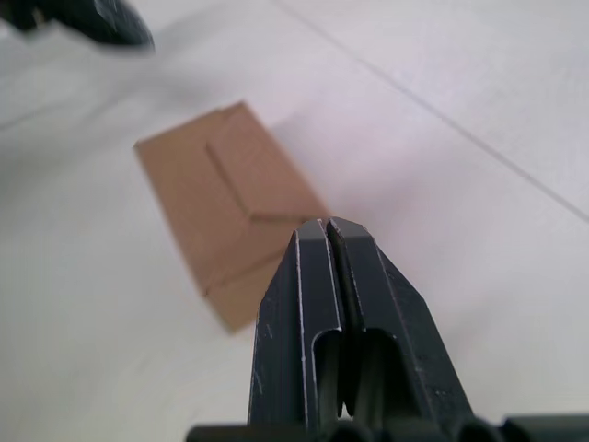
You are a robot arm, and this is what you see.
What's the 3D distance the point at x=508, y=119 to the point at x=469, y=130?
=> Estimated: 36 mm.
Please tell me the depth of the point at x=213, y=172 as seen from the camera.
=> It's roughly 173 mm from the lens.
Does the camera see the point at x=525, y=103 at a greater distance than the point at x=527, y=204? True or false?
=> True
How far off is the point at x=518, y=189 from whoever took this picture?
=> It's about 244 mm away.
please estimate depth for the point at x=469, y=130
=> Maybe 276 mm.
Please report the distance between the lens and the point at x=508, y=119.
=> 282 mm, roughly.
How distant is the point at x=525, y=103 from the point at x=213, y=172?
=> About 264 mm.
Can you estimate how far the point at x=120, y=98 is from the point at x=518, y=189?
=> 323 mm or so.
